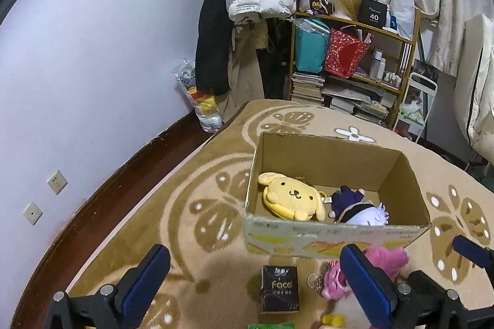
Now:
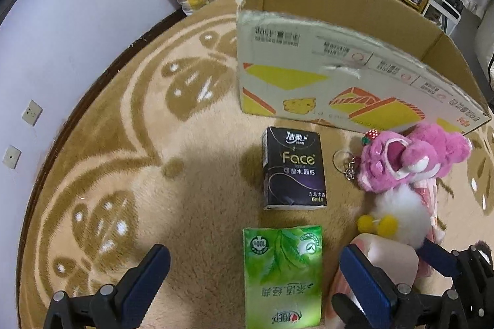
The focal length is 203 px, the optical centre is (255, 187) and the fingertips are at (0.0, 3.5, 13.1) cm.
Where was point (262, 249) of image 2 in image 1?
out of view
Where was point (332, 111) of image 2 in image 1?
[305, 251]
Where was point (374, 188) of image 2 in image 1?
[332, 297]
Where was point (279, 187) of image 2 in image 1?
[269, 302]
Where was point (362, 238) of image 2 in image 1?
out of view
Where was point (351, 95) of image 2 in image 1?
[314, 244]
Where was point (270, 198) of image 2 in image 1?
[264, 308]
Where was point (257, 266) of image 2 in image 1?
out of view
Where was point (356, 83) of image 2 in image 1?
[316, 240]
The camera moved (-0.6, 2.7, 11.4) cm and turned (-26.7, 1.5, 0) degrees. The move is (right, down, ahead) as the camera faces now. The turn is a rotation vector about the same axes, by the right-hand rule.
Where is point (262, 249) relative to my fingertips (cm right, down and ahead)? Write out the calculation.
In image 1: out of view, so can't triangulate
Estimated depth ≈ 12.5 cm
Right of the camera = (x − centre x) × depth / focal length = (262 − 255) × 12.5 / 203 = 0.4 cm
Down from the camera = (y − centre y) × depth / focal length = (249 − 187) × 12.5 / 203 = 3.8 cm
From the fingertips = (right, down, depth) − fingertips = (0.4, 3.8, 12.5) − (0.0, 3.5, 13.1) = (0.4, 0.3, -0.6) cm
Would the fingertips close on that exact spot? yes
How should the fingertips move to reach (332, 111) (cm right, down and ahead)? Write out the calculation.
In image 1: (305, 251)
Lens distortion: too large to triangulate
Estimated depth ≈ 15.8 cm
Right of the camera ≈ 6.7 cm
Down from the camera ≈ -6.7 cm
From the fingertips = (right, down, depth) − fingertips = (6.7, -6.7, 15.8) − (0.0, 3.5, 13.1) = (6.7, -10.2, 2.7) cm
Would the fingertips close on that exact spot? no
